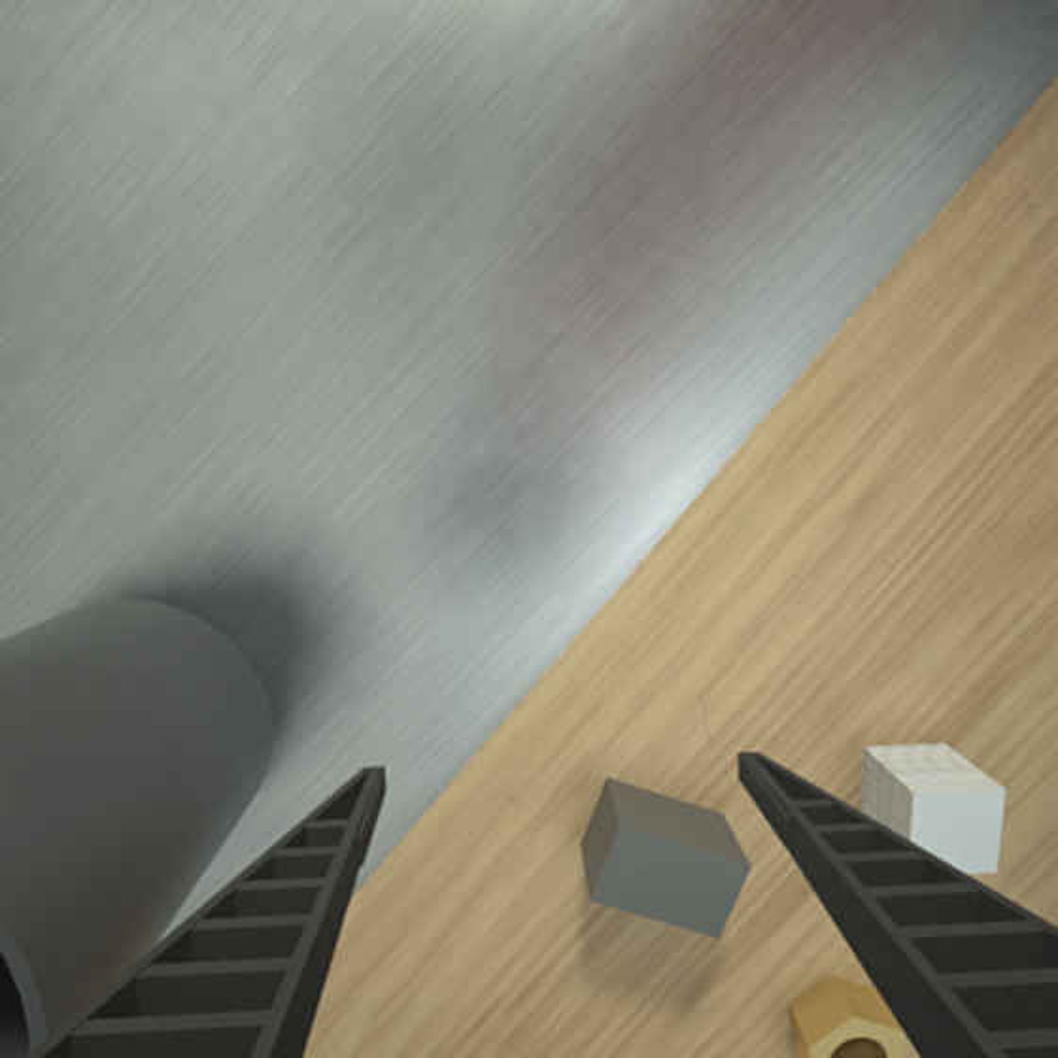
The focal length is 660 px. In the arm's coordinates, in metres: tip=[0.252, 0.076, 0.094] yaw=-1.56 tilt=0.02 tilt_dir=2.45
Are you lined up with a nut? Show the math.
Nut: pixel (843, 1019)
Going straight down, the gripper lands at: (540, 619)
Offset right in the image ≈ 0.100 m
Offset up in the image ≈ -0.137 m
Image right, in the arm's axes = (cos(yaw), sin(yaw)) = (cos(-1.56), sin(-1.56)) = (0.011, -1.000)
Image up, in the arm's axes = (-sin(yaw), cos(yaw)) = (1.000, 0.011)
Move = offset right × image right + offset up × image up = 0.100 × (0.011, -1.000) + (-0.137) × (1.000, 0.011) = (-0.136, -0.102) m
Target = tip + move = (0.252, 0.076) + (-0.136, -0.102) = (0.116, -0.026) m
Length of the move = √((-0.136)² + (-0.102)²) = 0.170 m
Lined up (within 0.02 m)? 0.170 ≥ 0.02, so no
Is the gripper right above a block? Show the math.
Block: pixel (662, 858)
Going straight down, the gripper lands at: (540, 619)
Offset right in the image ≈ 0.034 m
Offset up in the image ≈ -0.066 m
Image right, in the arm's axes = (cos(yaw), sin(yaw)) = (cos(-1.56), sin(-1.56)) = (0.011, -1.000)
Image up, in the arm's axes = (-sin(yaw), cos(yaw)) = (1.000, 0.011)
Move = offset right × image right + offset up × image up = 0.034 × (0.011, -1.000) + (-0.066) × (1.000, 0.011) = (-0.066, -0.035) m
Target = tip + move = (0.252, 0.076) + (-0.066, -0.035) = (0.186, 0.041) m
Length of the move = √((-0.066)² + (-0.035)²) = 0.075 m
Lined up (within 0.02 m)? 0.075 ≥ 0.02, so no
